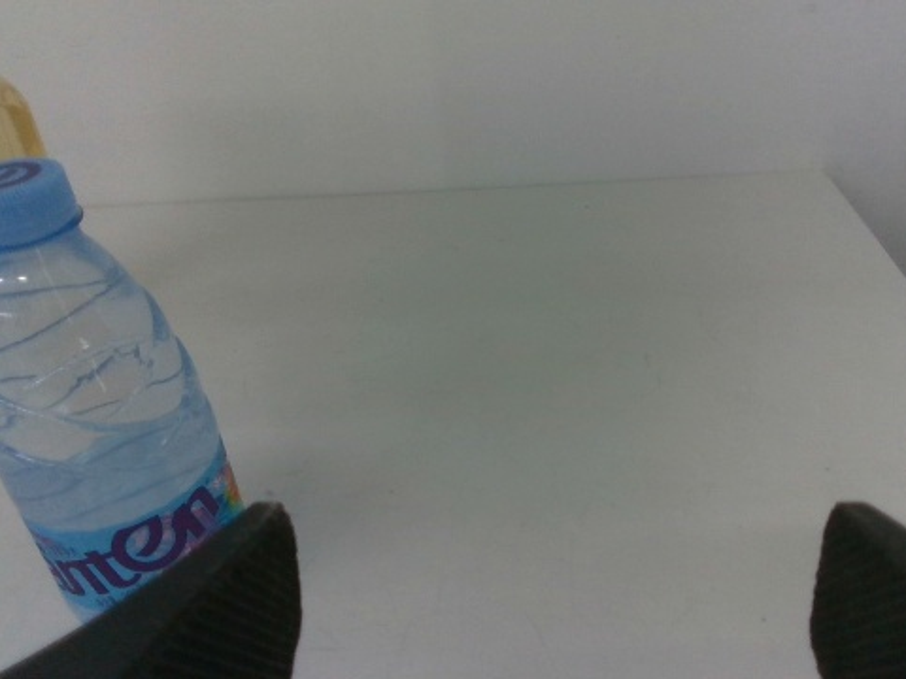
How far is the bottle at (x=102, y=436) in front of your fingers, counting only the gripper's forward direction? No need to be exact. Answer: About 0.12 m, forward only.
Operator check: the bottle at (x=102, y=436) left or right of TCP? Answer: Pretty sure it's left.
